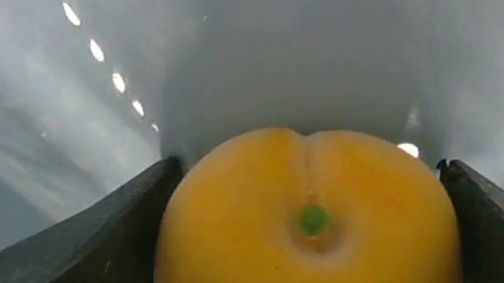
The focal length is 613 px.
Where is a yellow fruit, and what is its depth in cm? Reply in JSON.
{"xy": [306, 277], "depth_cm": 10.7}
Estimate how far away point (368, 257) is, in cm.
11.0
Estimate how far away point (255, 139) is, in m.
0.13
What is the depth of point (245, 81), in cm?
13.6
